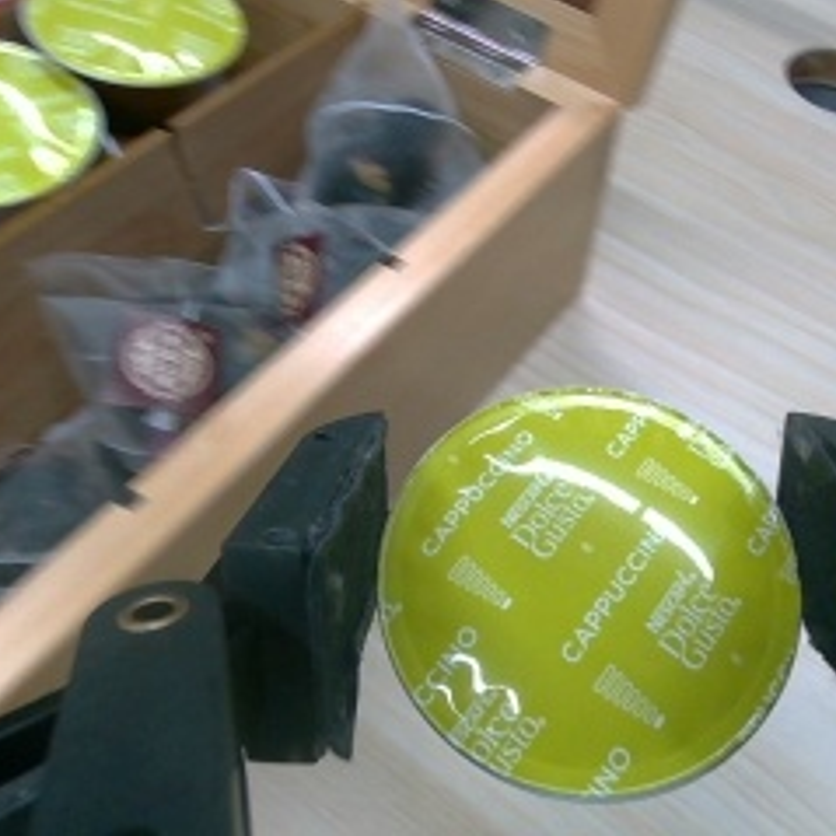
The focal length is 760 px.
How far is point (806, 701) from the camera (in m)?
0.193
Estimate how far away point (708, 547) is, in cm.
8.1
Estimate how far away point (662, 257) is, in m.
0.273
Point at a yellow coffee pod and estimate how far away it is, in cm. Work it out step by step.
Pixel: (592, 589)
Edge pixels: (379, 592), (799, 592)
Apparent size = 799 − 379 = 420 px
Real size ≈ 4.5 cm
Distance from the camera = focal length × real size / apparent size = 760 × 4.5 / 420 = 8.1 cm
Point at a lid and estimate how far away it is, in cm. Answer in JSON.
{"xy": [138, 40], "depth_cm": 20.0}
